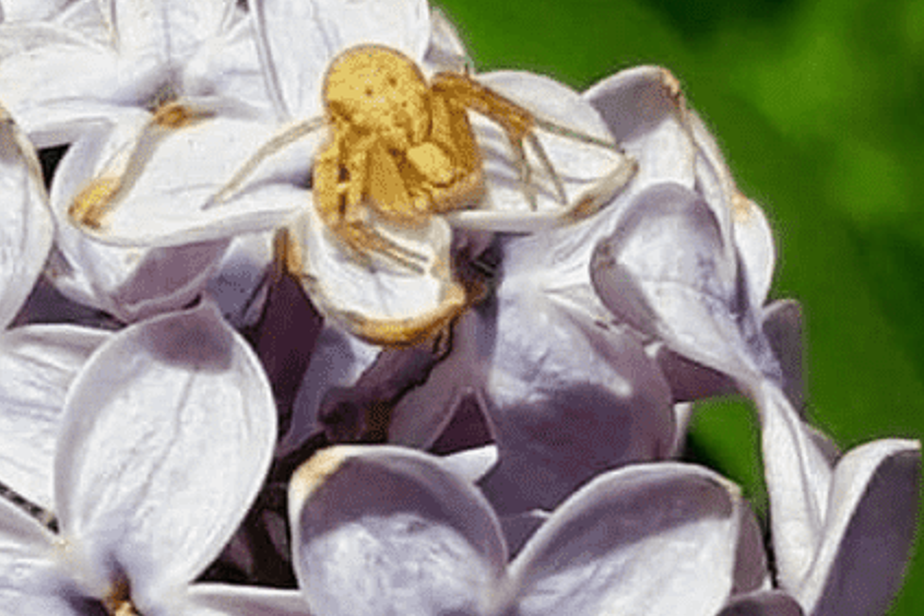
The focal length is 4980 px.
How far does the camera sit from the crab spider seen at (416, 147) in centimeters? Write numbers in words.
Seventeen centimetres.

Let me know the depth of the white lilac flower seen at (68, 601). Give it in centimeters. Write numbers in words.
Seventeen centimetres.

